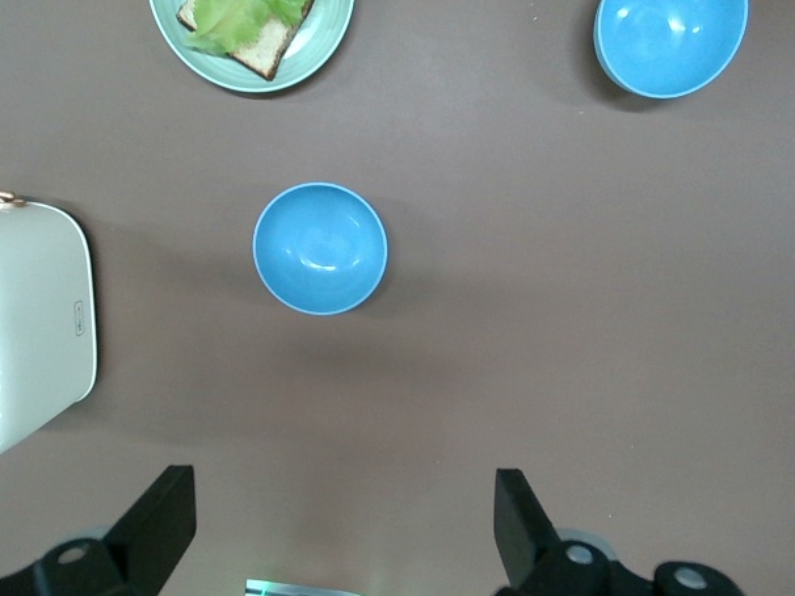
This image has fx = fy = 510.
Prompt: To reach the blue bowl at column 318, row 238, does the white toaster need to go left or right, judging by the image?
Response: right

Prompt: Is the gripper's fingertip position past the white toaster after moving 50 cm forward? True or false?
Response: true

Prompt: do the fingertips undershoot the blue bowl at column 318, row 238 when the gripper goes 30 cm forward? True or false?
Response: true

